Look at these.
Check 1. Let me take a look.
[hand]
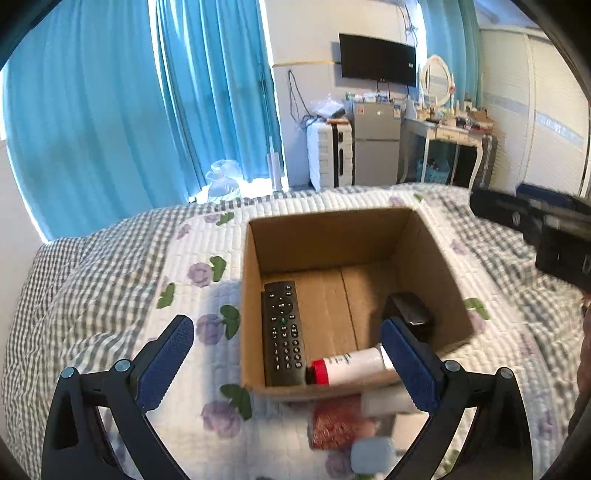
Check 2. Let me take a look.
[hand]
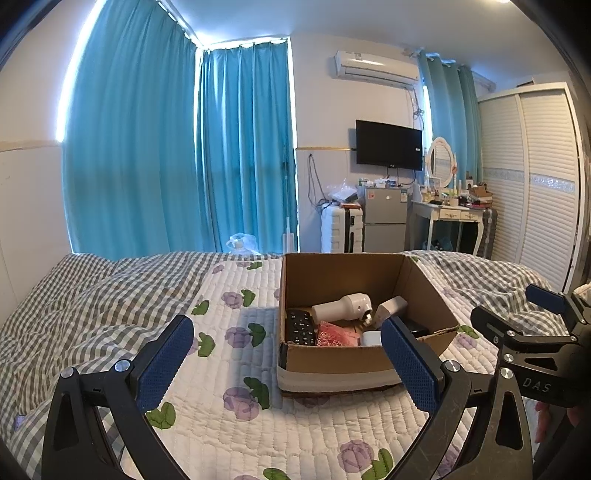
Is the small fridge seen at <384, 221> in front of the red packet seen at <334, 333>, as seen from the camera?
no

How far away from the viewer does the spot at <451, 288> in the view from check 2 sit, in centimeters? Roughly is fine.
43

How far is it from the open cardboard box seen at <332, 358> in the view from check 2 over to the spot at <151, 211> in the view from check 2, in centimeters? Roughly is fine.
141

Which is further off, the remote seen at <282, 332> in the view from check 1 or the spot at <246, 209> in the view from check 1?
spot at <246, 209> in the view from check 1

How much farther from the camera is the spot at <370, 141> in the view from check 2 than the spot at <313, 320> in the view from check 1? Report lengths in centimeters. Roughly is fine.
155

